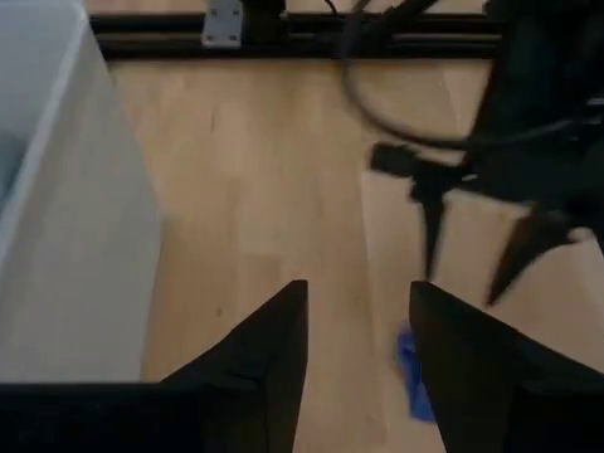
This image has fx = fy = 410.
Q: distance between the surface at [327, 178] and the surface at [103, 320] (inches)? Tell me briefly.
From the surface at [327, 178] to the surface at [103, 320] it is 10.6 in.
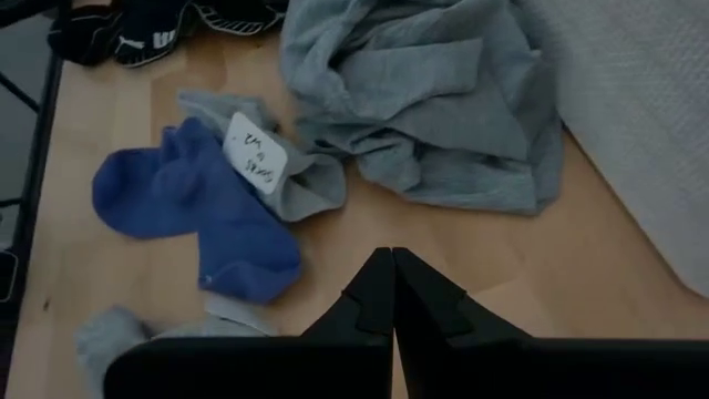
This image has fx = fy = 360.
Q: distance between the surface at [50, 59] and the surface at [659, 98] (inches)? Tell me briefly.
From the surface at [50, 59] to the surface at [659, 98] it is 24.3 in.
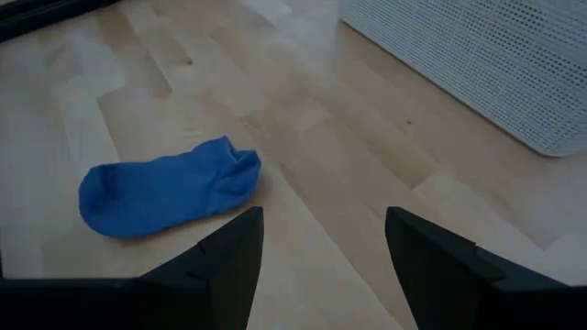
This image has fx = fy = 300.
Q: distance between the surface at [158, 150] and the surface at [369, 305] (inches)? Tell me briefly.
From the surface at [158, 150] to the surface at [369, 305] it is 10.1 in.
